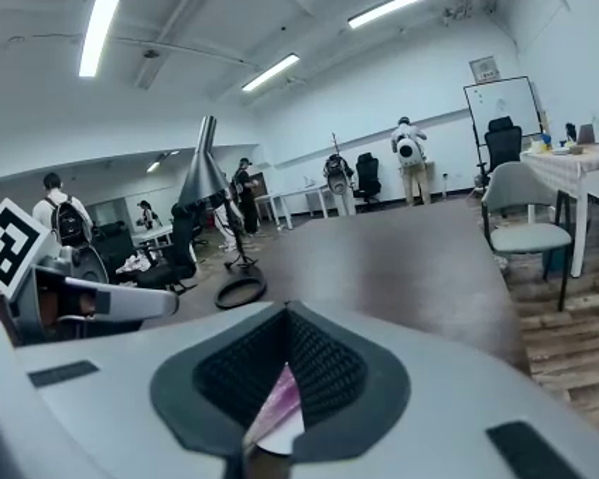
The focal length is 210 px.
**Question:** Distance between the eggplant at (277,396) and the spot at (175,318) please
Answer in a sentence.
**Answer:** Going straight from the eggplant at (277,396) to the spot at (175,318) covers 0.38 metres.

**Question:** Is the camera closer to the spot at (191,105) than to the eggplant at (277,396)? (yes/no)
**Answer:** no

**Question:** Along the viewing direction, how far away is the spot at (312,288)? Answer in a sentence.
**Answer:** Looking through the camera, the spot at (312,288) is about 0.50 metres away.

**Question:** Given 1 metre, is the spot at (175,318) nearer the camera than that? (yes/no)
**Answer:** yes

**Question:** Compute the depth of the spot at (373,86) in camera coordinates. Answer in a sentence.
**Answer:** From the look of it, the spot at (373,86) is 3.17 metres from the camera.

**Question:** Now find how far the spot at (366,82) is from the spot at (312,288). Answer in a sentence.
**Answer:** The actual distance between the spot at (312,288) and the spot at (366,82) is close to 4.18 metres.

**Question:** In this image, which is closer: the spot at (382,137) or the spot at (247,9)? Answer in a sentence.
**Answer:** Out of the spot at (382,137) and the spot at (247,9), closest to the camera is the spot at (247,9).

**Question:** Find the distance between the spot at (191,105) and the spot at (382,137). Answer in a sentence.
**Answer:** Taking depth into account, the spot at (191,105) and the spot at (382,137) are 3.93 metres apart.

